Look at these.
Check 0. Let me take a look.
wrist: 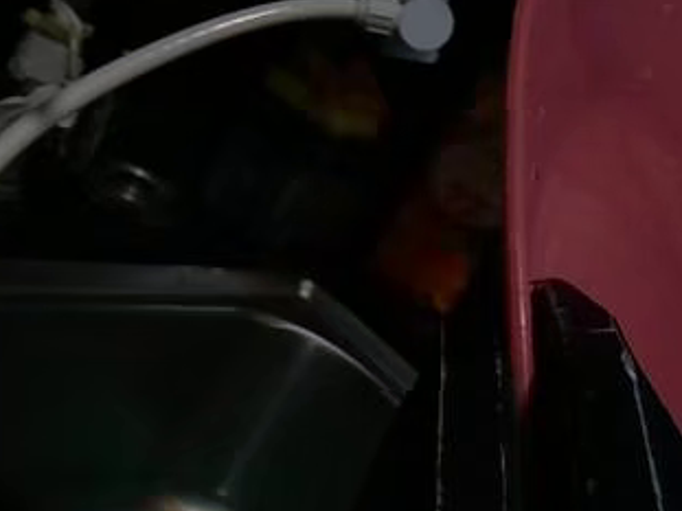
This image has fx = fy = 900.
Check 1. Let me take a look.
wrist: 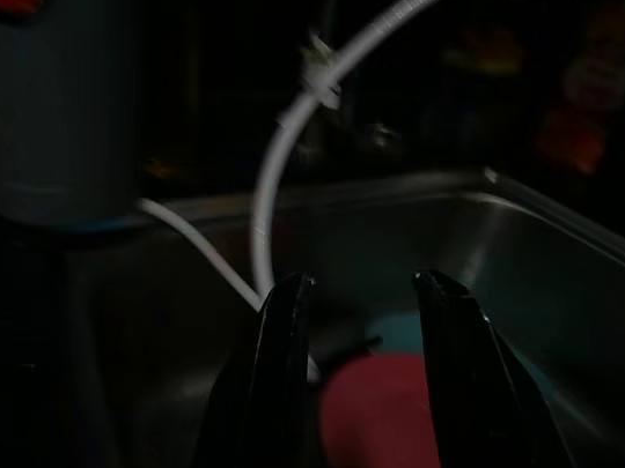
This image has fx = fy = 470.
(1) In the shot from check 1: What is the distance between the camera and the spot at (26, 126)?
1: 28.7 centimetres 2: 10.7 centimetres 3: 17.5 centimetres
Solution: 1
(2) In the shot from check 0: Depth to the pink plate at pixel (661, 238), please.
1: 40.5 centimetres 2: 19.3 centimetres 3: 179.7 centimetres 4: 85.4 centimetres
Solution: 2
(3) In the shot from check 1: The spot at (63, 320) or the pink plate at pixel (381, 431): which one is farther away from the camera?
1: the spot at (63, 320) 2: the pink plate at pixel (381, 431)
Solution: 2
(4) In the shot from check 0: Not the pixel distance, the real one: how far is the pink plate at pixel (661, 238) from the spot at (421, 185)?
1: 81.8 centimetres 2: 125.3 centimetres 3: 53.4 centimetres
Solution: 3
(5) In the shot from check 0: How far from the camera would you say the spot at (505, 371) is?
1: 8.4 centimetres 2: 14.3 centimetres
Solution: 1
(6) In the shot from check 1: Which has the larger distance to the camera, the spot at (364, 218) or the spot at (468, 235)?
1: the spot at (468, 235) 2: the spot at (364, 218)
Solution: 1
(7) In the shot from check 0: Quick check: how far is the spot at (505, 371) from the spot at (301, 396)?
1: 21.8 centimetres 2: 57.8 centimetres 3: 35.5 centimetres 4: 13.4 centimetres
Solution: 2
